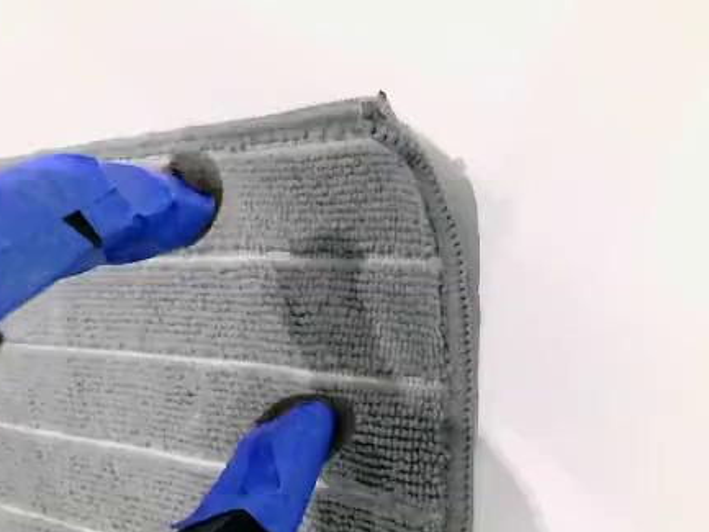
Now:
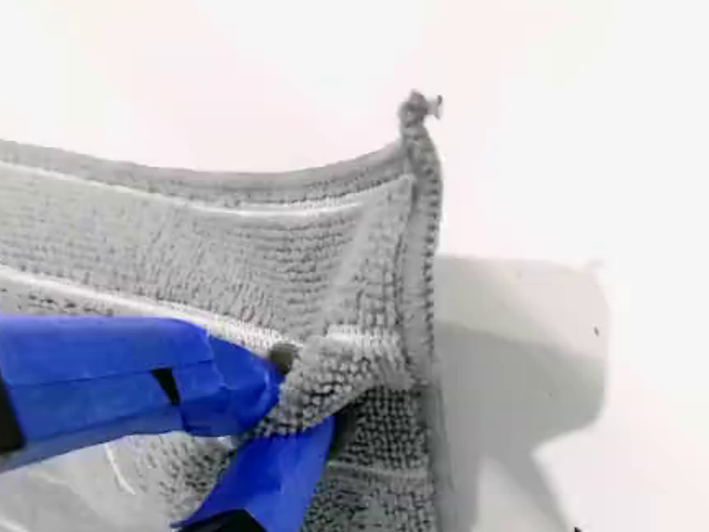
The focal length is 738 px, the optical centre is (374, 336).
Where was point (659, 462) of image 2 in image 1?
out of view
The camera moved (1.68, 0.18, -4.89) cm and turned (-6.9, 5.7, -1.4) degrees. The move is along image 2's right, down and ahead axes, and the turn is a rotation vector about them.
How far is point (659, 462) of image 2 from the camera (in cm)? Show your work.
Match in image 1: out of view, so can't triangulate
Depth: about 15.6 cm
